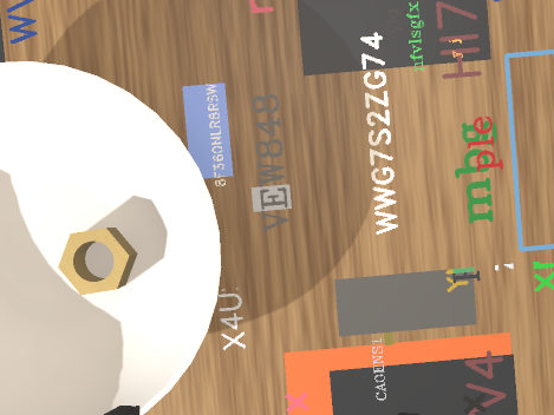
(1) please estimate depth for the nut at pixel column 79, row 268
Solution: around 252 mm
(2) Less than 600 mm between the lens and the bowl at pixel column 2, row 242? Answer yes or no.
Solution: yes
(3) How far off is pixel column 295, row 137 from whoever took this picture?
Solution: around 272 mm
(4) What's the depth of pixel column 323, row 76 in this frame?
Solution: around 274 mm
